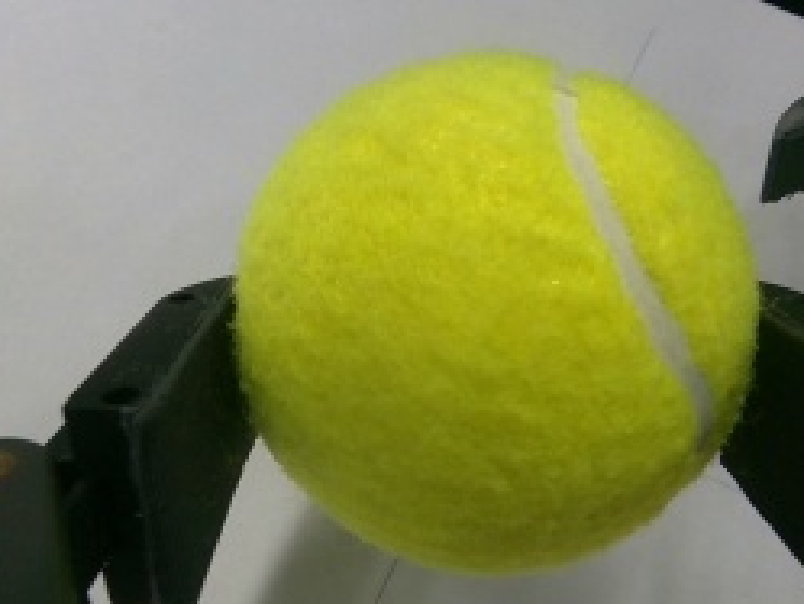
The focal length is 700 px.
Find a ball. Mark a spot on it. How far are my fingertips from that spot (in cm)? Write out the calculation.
Where the fingertips would meet: pixel (466, 357), depth ≈ 10.8 cm
Ball: pixel (495, 308), depth ≈ 6.8 cm
Ahead = object depth − fingertip depth = 6.8 − 10.8 = -4.0 cm
Right of the fingertips ≈ 0.1 cm
Down from the fingertips ≈ -0.3 cm
Straight-line distance = √(ahead² + right² + down²) = √((-4.0)² + 0.1² + (-0.3)²) = 4.0 cm
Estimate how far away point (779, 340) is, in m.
0.09
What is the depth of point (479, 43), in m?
0.25
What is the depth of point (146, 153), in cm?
19.0
